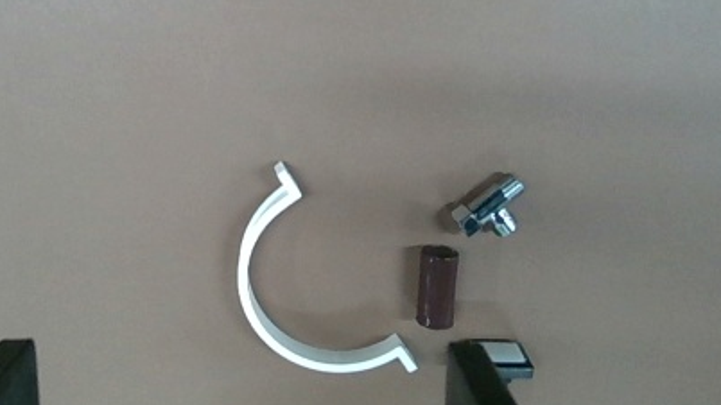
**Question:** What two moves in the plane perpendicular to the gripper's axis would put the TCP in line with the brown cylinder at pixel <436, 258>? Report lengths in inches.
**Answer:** right by 5.0 inches; down by 3.1 inches

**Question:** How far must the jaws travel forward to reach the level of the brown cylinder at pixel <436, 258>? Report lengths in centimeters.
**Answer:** 37.0 centimeters

